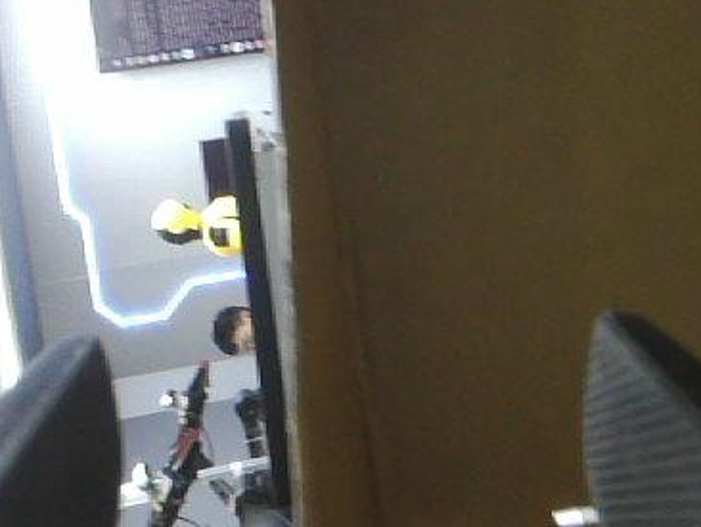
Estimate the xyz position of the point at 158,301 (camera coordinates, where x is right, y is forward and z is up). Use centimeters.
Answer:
(-119.7, 595.5, -23.4)

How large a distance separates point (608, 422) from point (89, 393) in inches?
2.34

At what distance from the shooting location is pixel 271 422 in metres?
1.856

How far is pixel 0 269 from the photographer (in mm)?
5499

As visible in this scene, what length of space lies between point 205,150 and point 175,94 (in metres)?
0.397

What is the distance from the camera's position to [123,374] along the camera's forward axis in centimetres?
605.2

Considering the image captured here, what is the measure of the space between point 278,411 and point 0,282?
4109 mm

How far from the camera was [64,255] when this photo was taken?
5849 millimetres

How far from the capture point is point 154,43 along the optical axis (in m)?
5.593

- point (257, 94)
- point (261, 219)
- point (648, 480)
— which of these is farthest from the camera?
point (257, 94)

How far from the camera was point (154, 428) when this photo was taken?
6001 millimetres

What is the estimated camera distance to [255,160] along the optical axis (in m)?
1.806

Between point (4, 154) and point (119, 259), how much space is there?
0.937 meters

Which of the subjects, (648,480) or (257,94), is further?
(257,94)

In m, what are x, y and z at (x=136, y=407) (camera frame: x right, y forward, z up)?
(-1.347, 6.136, -0.895)

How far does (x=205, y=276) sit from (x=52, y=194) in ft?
3.482

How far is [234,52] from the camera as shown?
18.663ft

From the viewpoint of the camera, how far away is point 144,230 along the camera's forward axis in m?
5.859

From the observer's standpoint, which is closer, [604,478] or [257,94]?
[604,478]

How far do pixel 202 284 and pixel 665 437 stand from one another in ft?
19.451

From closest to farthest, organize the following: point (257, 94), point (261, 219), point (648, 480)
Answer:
point (648, 480)
point (261, 219)
point (257, 94)

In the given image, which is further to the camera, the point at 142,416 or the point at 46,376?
the point at 142,416

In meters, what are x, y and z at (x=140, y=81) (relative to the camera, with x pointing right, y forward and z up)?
(-1.283, 5.686, 1.109)
